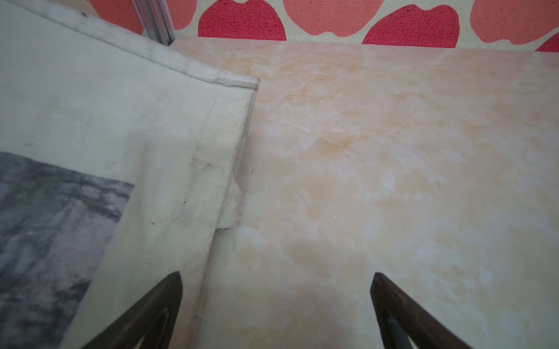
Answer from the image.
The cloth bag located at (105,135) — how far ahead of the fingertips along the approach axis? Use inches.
1.9 inches
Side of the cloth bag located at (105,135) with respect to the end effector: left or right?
left
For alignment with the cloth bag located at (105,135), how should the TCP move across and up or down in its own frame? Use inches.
left: 3.9 inches, up: 2.1 inches
